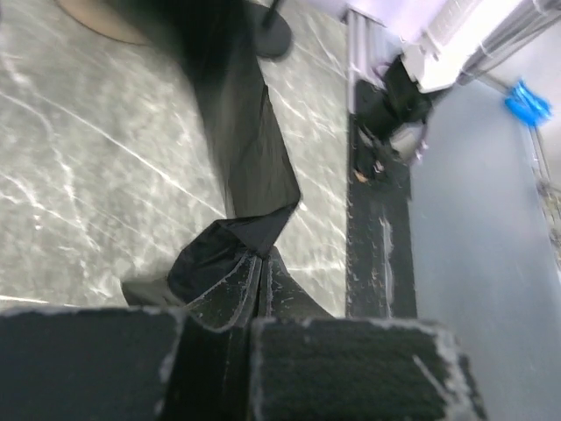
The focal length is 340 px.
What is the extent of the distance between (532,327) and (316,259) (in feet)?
1.412

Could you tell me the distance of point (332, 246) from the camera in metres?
0.473

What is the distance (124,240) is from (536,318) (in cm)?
68.0

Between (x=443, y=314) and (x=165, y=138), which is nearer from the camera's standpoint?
(x=165, y=138)

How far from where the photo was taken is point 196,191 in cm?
41.8

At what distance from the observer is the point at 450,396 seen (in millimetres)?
30

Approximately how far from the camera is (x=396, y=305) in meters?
0.479

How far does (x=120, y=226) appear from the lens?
14.48 inches

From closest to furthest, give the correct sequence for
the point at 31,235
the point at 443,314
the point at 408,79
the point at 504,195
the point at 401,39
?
the point at 31,235 < the point at 408,79 < the point at 443,314 < the point at 504,195 < the point at 401,39

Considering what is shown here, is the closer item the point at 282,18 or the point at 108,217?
the point at 108,217

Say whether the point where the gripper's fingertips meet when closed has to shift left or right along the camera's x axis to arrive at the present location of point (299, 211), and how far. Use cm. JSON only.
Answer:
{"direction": "right", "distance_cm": 3.3}

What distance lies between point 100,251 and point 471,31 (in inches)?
18.31

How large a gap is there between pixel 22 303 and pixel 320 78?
1.699ft

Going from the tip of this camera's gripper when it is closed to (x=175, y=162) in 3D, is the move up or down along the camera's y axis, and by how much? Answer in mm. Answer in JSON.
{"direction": "up", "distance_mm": 79}

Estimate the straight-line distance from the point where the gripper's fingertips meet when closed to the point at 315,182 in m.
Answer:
0.361

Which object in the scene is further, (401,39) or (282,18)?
(401,39)

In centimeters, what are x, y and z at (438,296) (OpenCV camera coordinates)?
(24.2, 12.7, 51.8)

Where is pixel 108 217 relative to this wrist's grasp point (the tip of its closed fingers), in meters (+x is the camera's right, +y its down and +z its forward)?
(-0.177, -0.012, 0.216)

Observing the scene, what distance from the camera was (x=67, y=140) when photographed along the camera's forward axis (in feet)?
1.235

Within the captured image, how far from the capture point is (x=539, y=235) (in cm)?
69.4

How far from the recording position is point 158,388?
0.031 metres

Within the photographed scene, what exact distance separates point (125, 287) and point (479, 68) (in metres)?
0.819

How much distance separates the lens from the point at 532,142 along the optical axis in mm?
825

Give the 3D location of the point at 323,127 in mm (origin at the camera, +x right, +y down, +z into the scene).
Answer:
(70, -135, 546)

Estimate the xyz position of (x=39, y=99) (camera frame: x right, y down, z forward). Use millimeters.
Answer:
(-268, -126, 379)

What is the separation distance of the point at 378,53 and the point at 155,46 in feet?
1.426

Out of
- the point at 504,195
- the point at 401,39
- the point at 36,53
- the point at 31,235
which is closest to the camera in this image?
the point at 31,235
